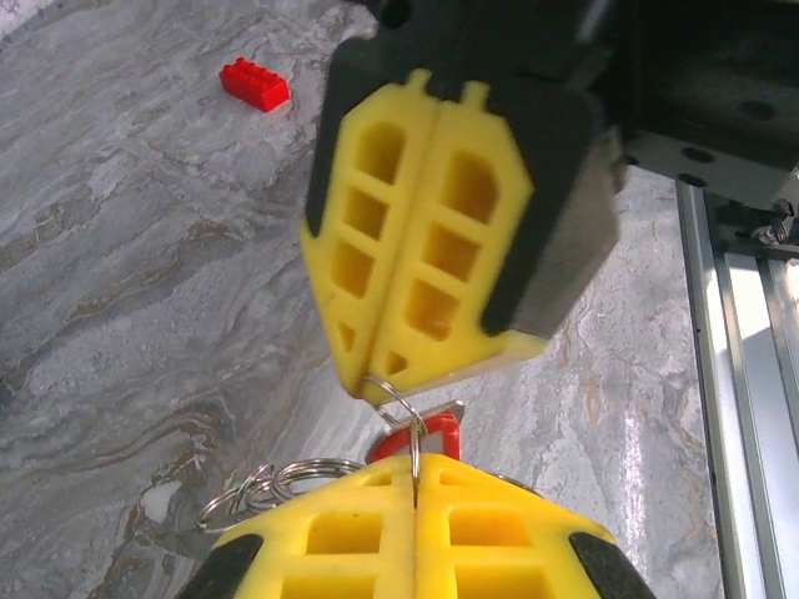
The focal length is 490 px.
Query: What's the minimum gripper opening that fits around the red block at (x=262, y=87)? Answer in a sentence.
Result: The span of the red block at (x=262, y=87) from edge to edge is 35 mm.
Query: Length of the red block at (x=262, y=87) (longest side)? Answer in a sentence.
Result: At full length, the red block at (x=262, y=87) measures close to 69 mm.
